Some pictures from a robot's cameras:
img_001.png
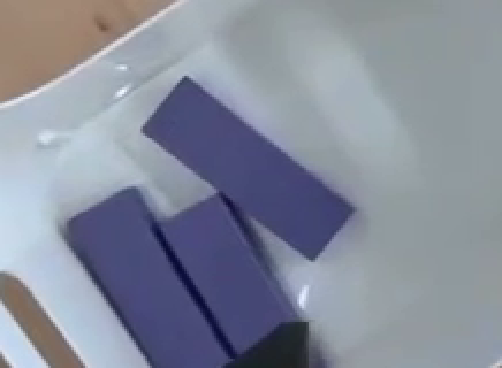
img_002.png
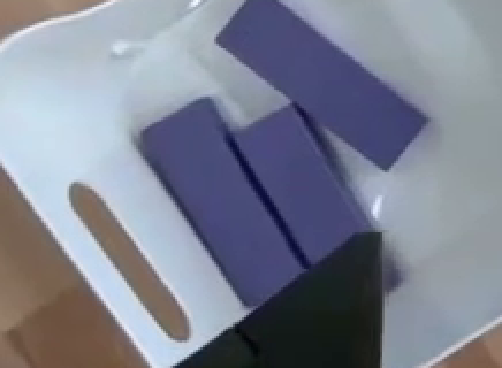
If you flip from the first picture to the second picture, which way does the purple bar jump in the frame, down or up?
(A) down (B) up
(B)
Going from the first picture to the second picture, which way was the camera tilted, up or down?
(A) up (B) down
(B)
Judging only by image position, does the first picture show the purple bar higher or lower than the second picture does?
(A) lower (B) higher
(A)
